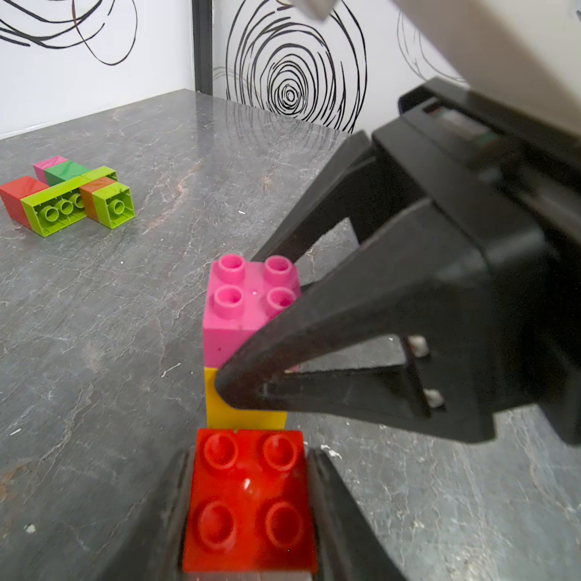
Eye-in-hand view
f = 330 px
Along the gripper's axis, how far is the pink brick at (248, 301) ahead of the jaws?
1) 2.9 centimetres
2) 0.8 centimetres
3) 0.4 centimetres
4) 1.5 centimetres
1) 2.9 centimetres
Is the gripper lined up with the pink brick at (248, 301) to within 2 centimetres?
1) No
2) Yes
1) No
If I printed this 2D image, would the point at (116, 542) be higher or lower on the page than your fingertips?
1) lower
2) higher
1) lower
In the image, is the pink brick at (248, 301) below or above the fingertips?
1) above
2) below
1) above
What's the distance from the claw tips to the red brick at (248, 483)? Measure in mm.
9 millimetres
